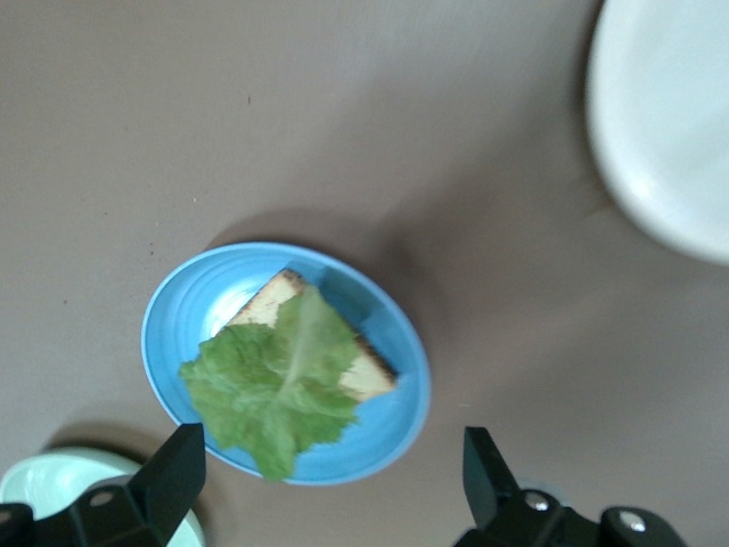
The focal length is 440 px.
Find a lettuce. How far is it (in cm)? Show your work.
Pixel: (267, 396)
Edge pixels: (241, 325), (324, 442)
Apparent size = sqrt((324 - 241)^2 + (442 - 325)^2) = 143 px
Real size ≈ 10.0 cm
Depth = focal length * real size / apparent size = 440 * 10.0 / 143 = 30.8 cm
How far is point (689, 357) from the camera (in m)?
0.274
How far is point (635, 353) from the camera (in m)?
0.279
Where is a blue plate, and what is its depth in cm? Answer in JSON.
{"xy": [203, 293], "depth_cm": 29.9}
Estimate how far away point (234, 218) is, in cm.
28.1
